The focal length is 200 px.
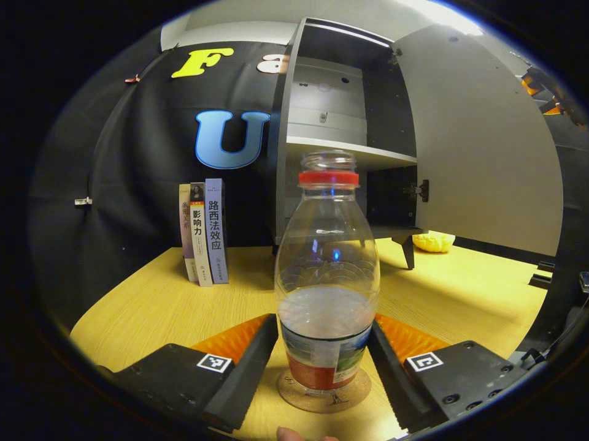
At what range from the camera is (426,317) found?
24.5 cm

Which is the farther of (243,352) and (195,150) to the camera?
(195,150)

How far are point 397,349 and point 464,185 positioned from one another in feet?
1.283

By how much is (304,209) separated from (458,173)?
39.9 cm

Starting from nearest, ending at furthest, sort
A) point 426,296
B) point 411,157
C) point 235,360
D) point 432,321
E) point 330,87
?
point 235,360 → point 432,321 → point 426,296 → point 411,157 → point 330,87

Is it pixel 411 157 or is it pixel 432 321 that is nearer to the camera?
pixel 432 321

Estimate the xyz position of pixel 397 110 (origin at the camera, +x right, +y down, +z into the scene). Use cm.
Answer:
(31.3, -40.5, 46.9)

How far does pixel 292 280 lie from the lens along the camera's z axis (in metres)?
0.099

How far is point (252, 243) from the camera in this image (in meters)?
0.786

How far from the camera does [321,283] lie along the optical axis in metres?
0.092

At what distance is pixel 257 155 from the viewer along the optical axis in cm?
74.1

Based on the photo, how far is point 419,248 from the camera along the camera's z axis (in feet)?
2.107

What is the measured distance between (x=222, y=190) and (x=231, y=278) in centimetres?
24.5

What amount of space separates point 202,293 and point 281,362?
0.837 feet

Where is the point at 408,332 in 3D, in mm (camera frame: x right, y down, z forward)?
(69, 81, 88)

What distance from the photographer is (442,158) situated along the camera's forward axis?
1.089 ft

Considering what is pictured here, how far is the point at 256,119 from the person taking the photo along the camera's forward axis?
0.717 m
